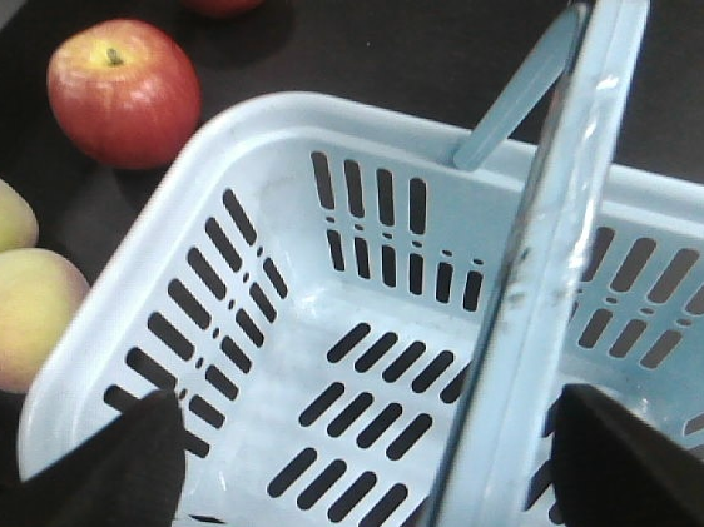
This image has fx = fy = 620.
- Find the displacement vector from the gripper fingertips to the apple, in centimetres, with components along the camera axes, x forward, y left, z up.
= [27.8, 15.7, 15.1]
